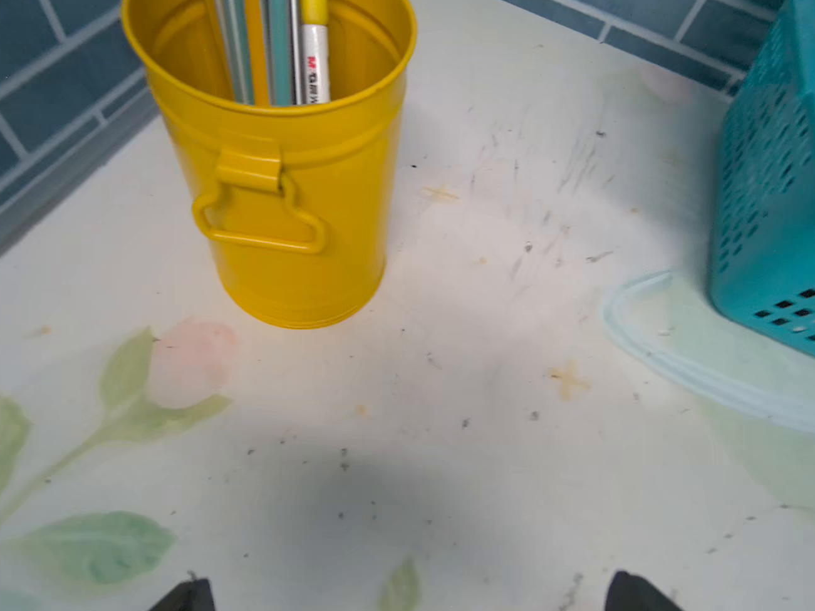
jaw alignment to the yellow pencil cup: Left: 0.039 metres, up: 0.073 metres.
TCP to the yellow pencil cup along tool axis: 0.077 metres.
